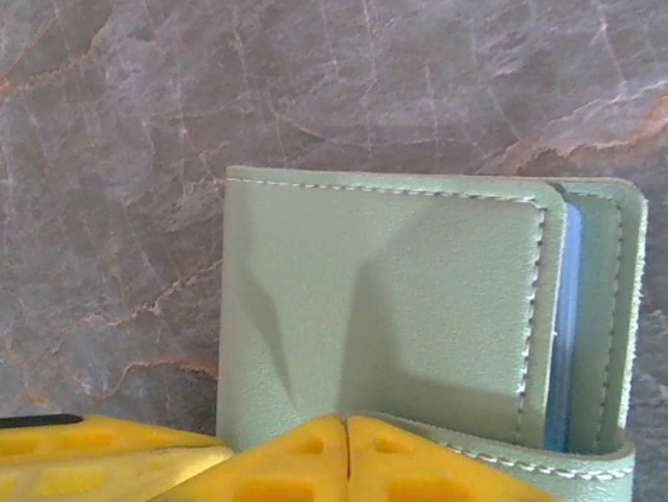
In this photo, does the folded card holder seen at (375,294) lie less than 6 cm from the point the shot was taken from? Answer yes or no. no
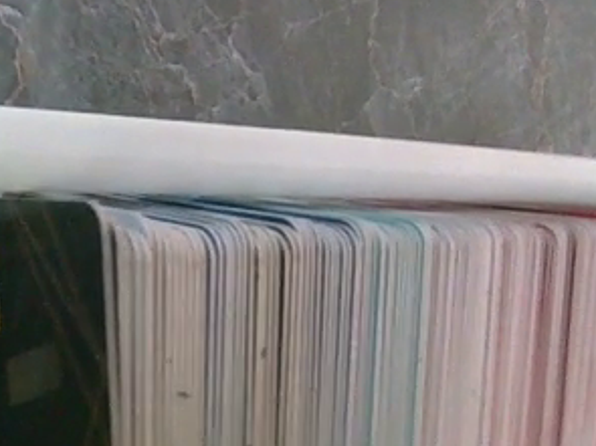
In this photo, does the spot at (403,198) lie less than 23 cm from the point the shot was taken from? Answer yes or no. yes
